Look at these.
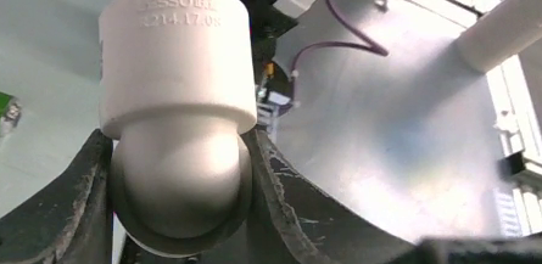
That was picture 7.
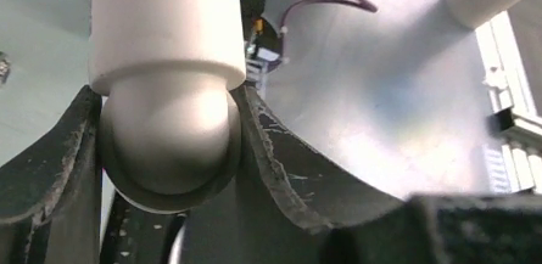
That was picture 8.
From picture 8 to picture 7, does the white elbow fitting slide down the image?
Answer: Yes
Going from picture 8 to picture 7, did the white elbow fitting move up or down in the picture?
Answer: Down
